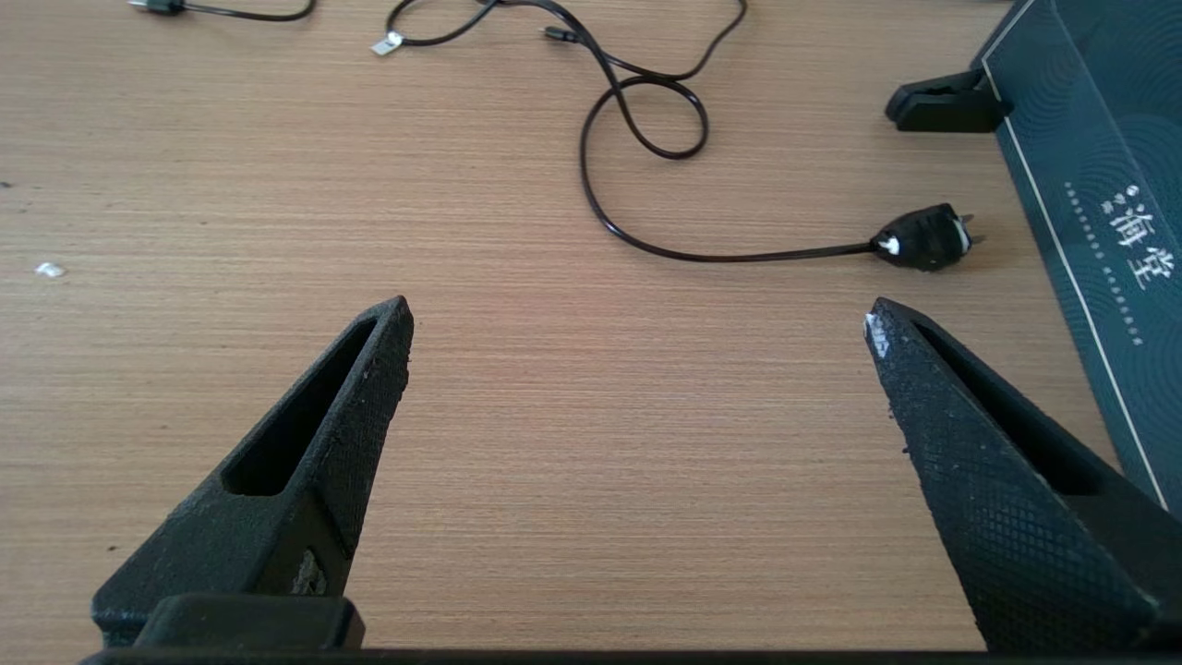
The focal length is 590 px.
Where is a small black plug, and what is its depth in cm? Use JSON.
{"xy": [925, 241], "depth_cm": 28.4}
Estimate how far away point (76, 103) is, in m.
0.32
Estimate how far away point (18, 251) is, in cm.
28.1
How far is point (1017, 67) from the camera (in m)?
0.33
